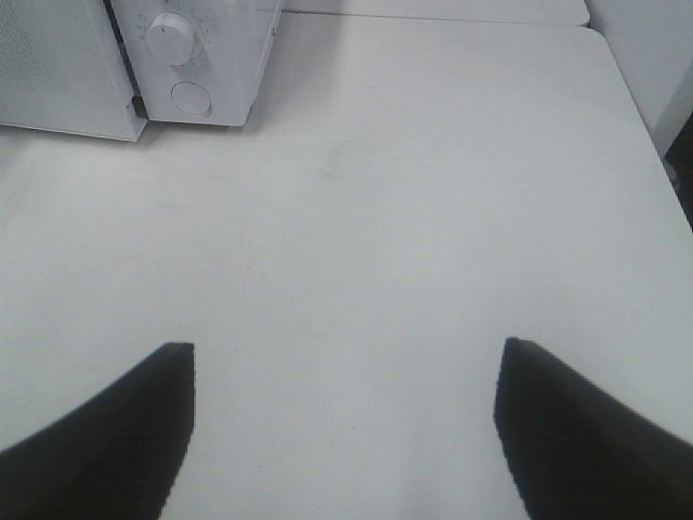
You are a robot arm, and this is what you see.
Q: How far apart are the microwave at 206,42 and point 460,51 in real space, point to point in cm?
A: 31.3
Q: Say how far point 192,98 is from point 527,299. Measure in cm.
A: 33.7
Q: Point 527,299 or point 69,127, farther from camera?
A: point 69,127
